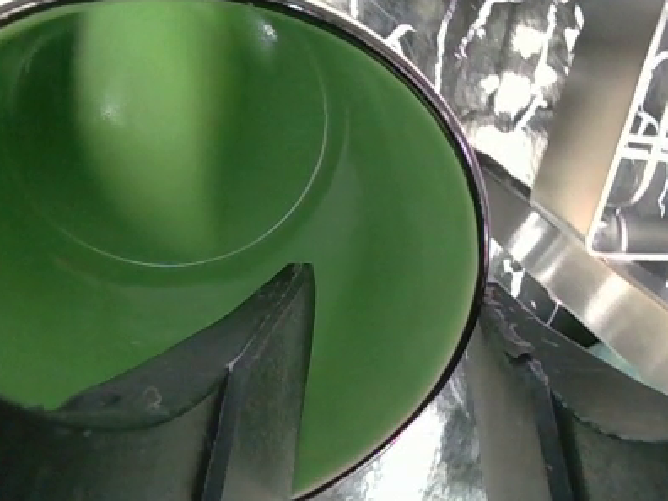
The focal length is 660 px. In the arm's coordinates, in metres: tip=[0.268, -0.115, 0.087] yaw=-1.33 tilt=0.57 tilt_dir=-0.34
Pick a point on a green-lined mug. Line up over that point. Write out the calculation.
Green-lined mug: pixel (157, 177)
Spot straight below the gripper: (367, 256)
Error right in the image ≈ -0.047 m
Error up in the image ≈ 0.009 m
Image right, in the arm's axes = (cos(yaw), sin(yaw)) = (cos(-1.33), sin(-1.33)) = (0.238, -0.971)
Image up, in the arm's axes = (-sin(yaw), cos(yaw)) = (0.971, 0.238)
Move = error right × image right + error up × image up = -0.047 × (0.238, -0.971) + 0.009 × (0.971, 0.238) = (-0.002, 0.048) m
Goal = tip + move = (0.268, -0.115) + (-0.002, 0.048) = (0.266, -0.067) m
Distance to move = √((-0.002)² + 0.048²) = 0.048 m
Already lined up (within 0.02 m)? 0.048 ≥ 0.02, so no
